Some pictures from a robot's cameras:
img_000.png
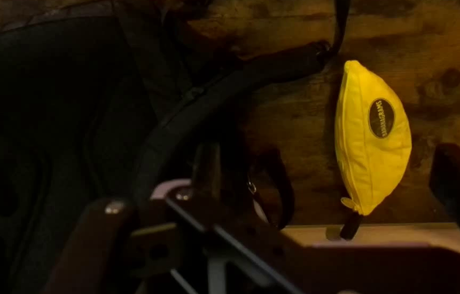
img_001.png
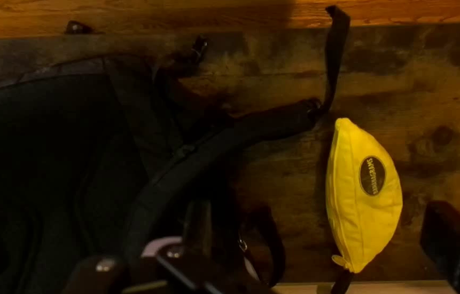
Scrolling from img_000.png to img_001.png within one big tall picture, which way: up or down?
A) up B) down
A) up
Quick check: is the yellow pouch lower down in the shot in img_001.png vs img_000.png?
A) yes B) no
A) yes
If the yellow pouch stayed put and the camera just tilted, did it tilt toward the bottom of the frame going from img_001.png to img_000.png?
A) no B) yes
B) yes
